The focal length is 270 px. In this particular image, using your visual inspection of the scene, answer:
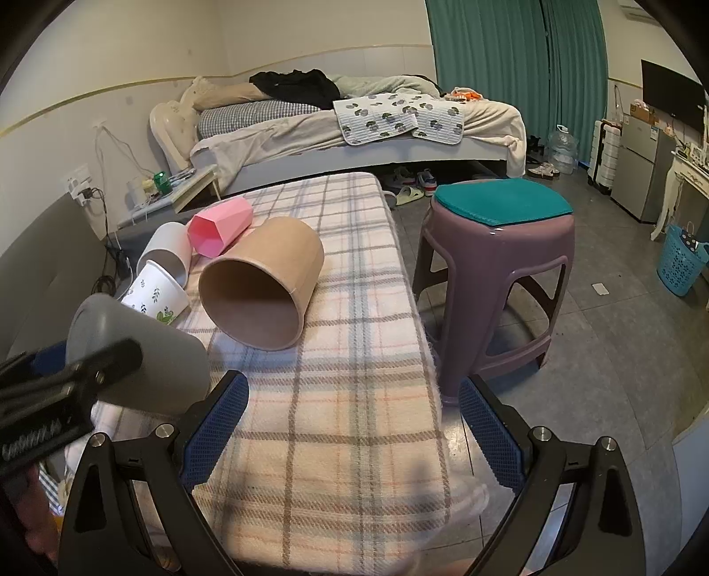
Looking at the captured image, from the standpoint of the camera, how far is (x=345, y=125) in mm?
1200

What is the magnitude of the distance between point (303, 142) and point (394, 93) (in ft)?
1.990

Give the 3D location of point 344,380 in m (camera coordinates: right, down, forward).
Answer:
(-0.007, 0.058, 0.186)

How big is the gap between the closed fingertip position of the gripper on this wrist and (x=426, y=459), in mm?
71

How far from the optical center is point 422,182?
1.519 metres

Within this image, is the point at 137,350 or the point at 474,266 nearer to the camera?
the point at 137,350

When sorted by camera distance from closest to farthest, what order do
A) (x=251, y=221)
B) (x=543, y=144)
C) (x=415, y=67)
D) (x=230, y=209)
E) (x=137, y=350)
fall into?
(x=137, y=350) < (x=230, y=209) < (x=251, y=221) < (x=415, y=67) < (x=543, y=144)

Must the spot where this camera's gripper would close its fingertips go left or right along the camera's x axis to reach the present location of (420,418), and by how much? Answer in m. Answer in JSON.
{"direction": "right", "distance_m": 0.041}

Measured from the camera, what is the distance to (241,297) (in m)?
0.230

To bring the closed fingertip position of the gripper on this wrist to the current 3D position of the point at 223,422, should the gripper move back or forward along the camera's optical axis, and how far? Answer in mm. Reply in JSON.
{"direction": "back", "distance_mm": 45}

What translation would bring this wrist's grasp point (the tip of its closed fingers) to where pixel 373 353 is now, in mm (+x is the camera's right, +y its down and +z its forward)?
(14, 4, 70)

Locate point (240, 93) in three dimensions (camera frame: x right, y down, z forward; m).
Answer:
(-0.725, -1.311, 1.280)

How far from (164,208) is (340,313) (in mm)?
1083

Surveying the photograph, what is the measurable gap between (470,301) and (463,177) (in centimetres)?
149.7

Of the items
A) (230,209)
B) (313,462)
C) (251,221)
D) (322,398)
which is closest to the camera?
(313,462)

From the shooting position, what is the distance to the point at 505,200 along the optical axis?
45.2cm

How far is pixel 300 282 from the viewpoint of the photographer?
184mm

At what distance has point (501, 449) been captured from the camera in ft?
0.221

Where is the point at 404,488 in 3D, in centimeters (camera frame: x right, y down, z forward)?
(2.9, 10.7, 12.5)

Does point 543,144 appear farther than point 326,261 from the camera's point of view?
Yes

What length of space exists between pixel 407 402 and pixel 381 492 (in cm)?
6.2

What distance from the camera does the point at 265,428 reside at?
6.44 inches

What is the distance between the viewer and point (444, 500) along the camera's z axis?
11.5 cm

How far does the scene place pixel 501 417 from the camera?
75 millimetres

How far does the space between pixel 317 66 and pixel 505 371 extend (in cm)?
290.5

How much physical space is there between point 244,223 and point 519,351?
643mm
